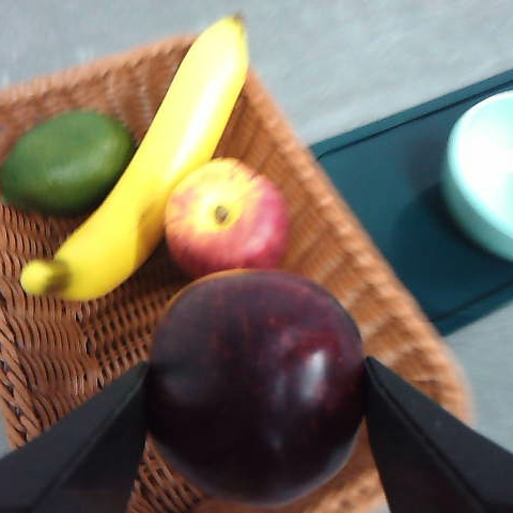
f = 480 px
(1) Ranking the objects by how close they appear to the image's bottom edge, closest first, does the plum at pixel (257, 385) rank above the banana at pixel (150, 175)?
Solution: yes
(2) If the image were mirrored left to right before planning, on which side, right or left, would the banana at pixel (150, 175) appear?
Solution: right
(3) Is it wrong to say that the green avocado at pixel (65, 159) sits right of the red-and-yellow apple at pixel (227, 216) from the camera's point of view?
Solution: yes
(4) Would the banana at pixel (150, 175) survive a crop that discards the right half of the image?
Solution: yes
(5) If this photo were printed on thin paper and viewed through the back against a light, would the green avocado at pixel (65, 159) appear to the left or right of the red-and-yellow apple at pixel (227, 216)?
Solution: right
